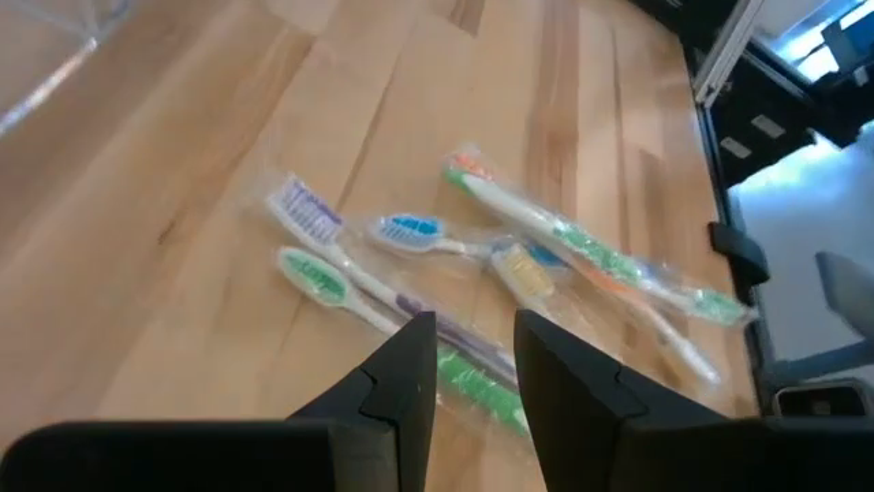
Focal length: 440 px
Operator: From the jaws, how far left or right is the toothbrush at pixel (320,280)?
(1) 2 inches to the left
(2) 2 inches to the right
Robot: 1
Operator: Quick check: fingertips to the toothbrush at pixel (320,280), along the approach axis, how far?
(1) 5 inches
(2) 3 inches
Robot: 2
